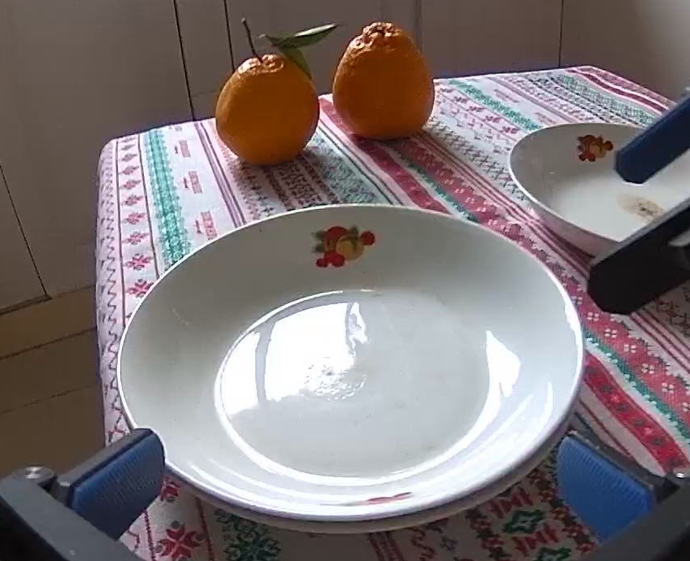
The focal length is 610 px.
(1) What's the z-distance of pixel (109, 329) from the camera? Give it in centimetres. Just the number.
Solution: 30.1
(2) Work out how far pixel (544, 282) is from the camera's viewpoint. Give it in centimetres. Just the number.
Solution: 24.6
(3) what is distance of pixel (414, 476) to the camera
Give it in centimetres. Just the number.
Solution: 20.2
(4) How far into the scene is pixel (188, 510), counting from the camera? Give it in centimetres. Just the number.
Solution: 20.6
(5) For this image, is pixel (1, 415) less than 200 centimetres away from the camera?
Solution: yep
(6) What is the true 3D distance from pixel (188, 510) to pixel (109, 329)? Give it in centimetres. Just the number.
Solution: 13.1
